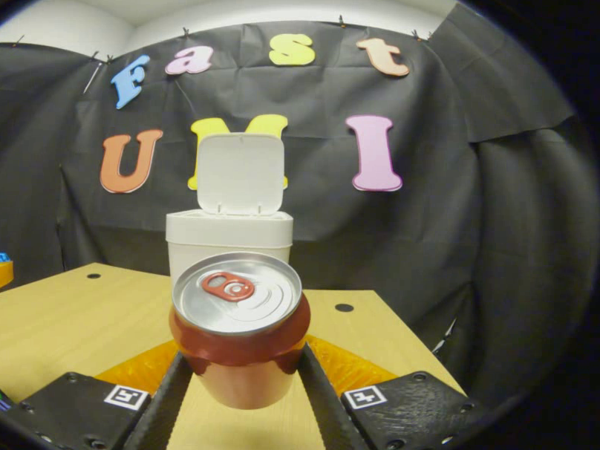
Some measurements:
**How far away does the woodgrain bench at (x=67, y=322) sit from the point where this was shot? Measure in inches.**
11.4 inches

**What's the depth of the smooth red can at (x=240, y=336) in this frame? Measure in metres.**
0.081 metres

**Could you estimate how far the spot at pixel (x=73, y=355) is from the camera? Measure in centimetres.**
20.6 centimetres

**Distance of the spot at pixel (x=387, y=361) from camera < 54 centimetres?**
yep

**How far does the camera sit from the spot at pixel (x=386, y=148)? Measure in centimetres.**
68.9 centimetres

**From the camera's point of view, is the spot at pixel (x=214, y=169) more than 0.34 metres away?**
yep

